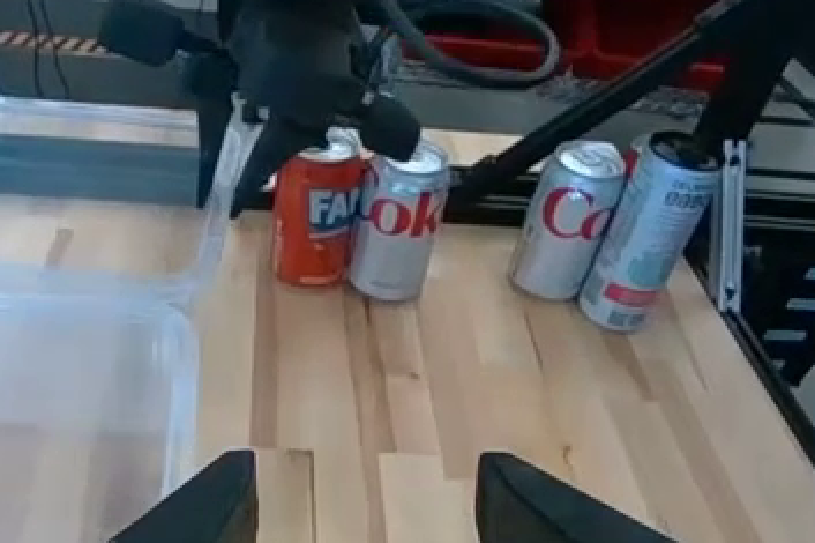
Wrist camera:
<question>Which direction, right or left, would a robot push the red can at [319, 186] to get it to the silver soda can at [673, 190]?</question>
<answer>right</answer>
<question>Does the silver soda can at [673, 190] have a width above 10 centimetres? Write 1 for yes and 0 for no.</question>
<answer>0</answer>
